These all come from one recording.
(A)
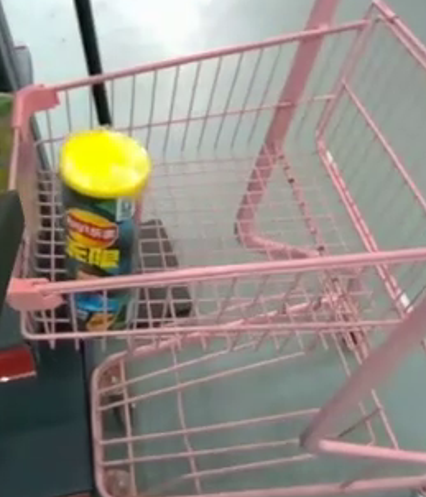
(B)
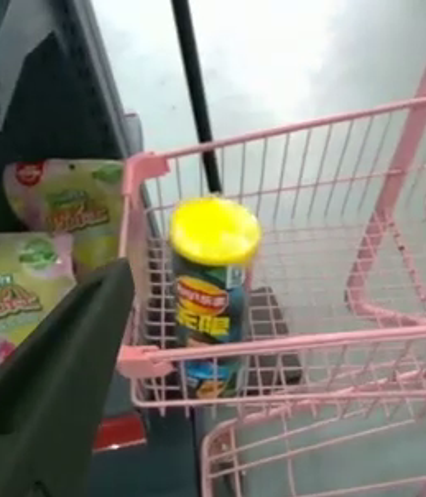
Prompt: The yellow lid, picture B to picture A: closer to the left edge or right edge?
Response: Left edge

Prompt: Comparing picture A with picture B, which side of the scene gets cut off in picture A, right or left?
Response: Left

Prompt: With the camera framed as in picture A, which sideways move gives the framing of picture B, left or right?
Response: Left

